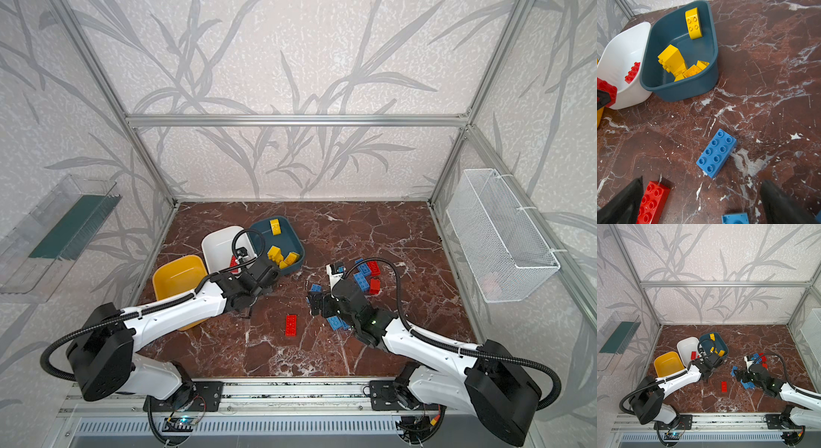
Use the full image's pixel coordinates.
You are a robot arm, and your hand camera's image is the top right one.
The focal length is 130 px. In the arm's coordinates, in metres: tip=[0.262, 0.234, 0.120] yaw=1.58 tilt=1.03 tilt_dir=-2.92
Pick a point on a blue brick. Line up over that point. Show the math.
Blue brick: pixel (716, 153)
Where the gripper would land: (724, 187)
Gap right in the picture ≈ -0.005 m
Gap up in the picture ≈ 0.043 m
Picture right, in the arm's axes = (cos(yaw), sin(yaw)) = (cos(1.58), sin(1.58)) = (-0.009, 1.000)
Picture up, in the arm's axes = (-sin(yaw), cos(yaw)) = (-1.000, -0.009)
Move = gap right × picture right + gap up × picture up = -0.005 × (-0.009, 1.000) + 0.043 × (-1.000, -0.009) = (-0.043, -0.005) m
Target = tip + move = (0.262, 0.234) + (-0.043, -0.005) = (0.219, 0.229) m
Distance to move = √((-0.043)² + (-0.005)²) = 0.043 m
Already lined up (within 0.02 m)? 0.043 ≥ 0.02, so no
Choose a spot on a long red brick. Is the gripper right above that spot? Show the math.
Long red brick: pixel (653, 201)
Where the gripper would land: (724, 187)
Gap right in the picture ≈ -0.104 m
Gap up in the picture ≈ -0.015 m
Picture right, in the arm's axes = (cos(yaw), sin(yaw)) = (cos(1.58), sin(1.58)) = (-0.009, 1.000)
Picture up, in the arm's axes = (-sin(yaw), cos(yaw)) = (-1.000, -0.009)
Move = gap right × picture right + gap up × picture up = -0.104 × (-0.009, 1.000) + (-0.015) × (-1.000, -0.009) = (0.016, -0.104) m
Target = tip + move = (0.262, 0.234) + (0.016, -0.104) = (0.278, 0.130) m
Distance to move = √(0.016² + (-0.104)²) = 0.105 m
Lined up (within 0.02 m)? 0.105 ≥ 0.02, so no
